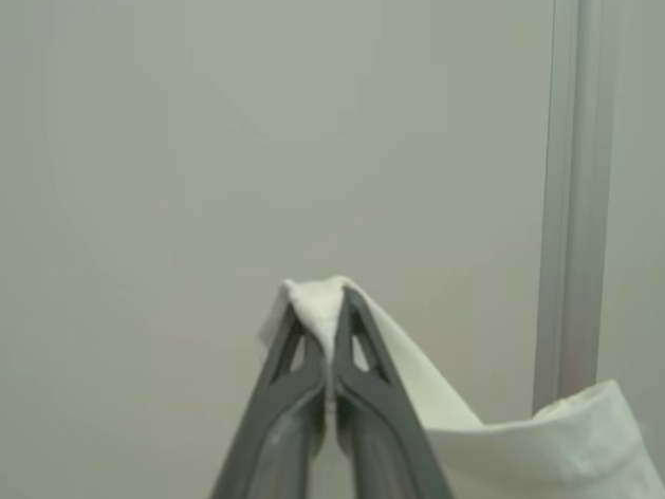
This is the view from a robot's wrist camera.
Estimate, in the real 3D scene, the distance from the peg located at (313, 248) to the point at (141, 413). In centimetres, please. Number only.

No peg visible.

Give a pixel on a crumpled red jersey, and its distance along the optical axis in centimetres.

Not visible.

If you measured straight from the point at (188, 308) to the point at (31, 356) with a ruler, what would you get (centimetres)? Number only.

9.7

When you look at this photo, can you tell me which of the two, the point at (364, 145) or the point at (592, 68), is positioned farther away from the camera that took it?

point at (592, 68)

